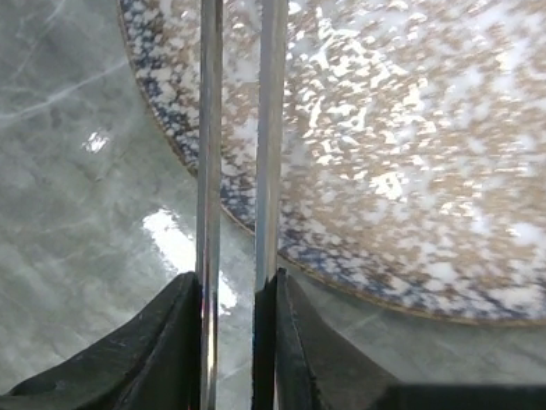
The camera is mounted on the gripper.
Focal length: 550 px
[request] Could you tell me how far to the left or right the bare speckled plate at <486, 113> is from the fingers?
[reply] 85 mm right
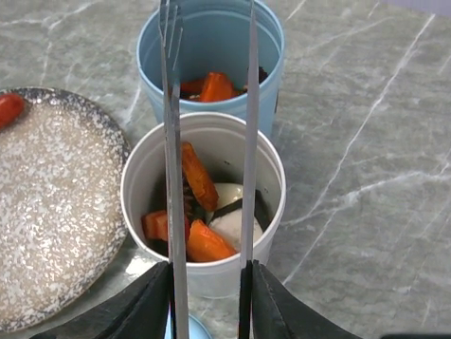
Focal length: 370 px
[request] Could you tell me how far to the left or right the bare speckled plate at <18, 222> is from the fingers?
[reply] 208 mm left
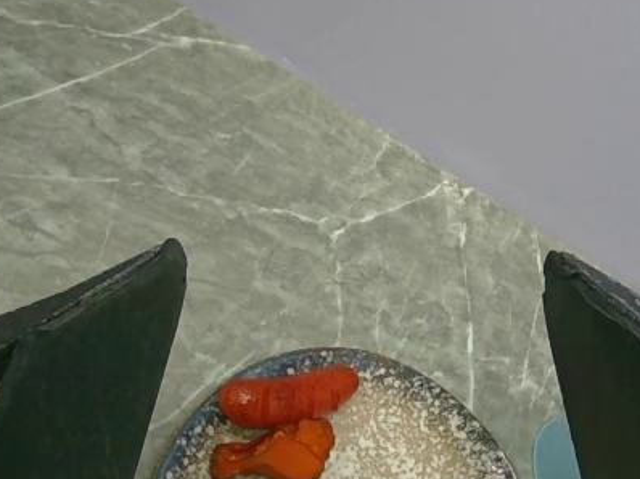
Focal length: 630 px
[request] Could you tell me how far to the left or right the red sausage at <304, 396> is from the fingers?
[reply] 44 mm left
